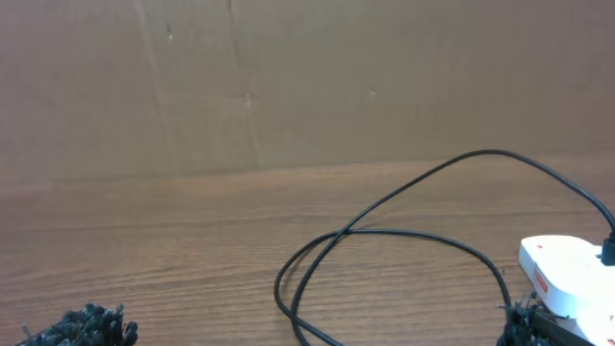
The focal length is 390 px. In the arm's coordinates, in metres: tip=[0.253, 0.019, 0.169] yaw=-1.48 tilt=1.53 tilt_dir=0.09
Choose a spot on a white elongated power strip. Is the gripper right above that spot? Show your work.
White elongated power strip: pixel (597, 294)
Spot straight below the gripper: below the image
Error right in the image ≈ 0.182 m
Error up in the image ≈ 0.137 m
Image right, in the arm's axes = (cos(yaw), sin(yaw)) = (cos(-1.48), sin(-1.48)) = (0.091, -0.996)
Image up, in the arm's axes = (-sin(yaw), cos(yaw)) = (0.996, 0.091)
Move = error right × image right + error up × image up = 0.182 × (0.091, -0.996) + 0.137 × (0.996, 0.091) = (0.153, -0.169) m
Target = tip + move = (0.253, 0.019) + (0.153, -0.169) = (0.406, -0.150) m
Length of the move = √(0.153² + (-0.169)²) = 0.228 m
Lined up (within 0.02 m)? 0.228 ≥ 0.02, so no
